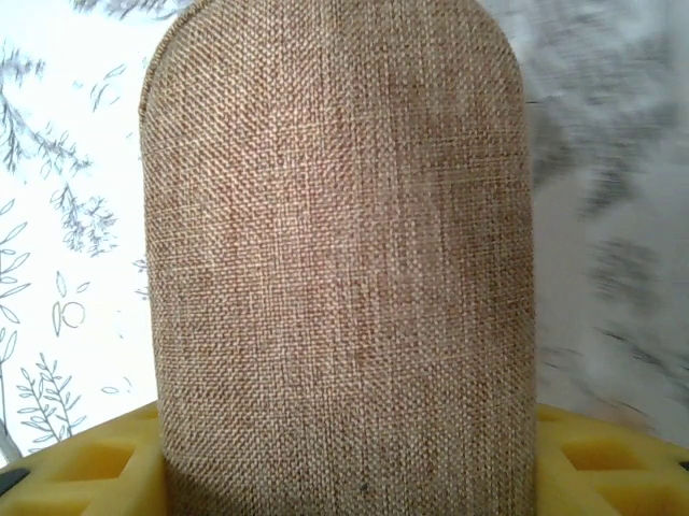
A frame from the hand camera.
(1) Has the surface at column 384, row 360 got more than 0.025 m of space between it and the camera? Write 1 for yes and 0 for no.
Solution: 1
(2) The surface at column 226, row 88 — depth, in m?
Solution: 0.062 m.
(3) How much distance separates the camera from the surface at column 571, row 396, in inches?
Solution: 4.6 in.
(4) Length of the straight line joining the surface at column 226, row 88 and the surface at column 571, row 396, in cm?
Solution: 11.6 cm.
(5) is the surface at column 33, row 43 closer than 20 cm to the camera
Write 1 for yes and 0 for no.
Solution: 1
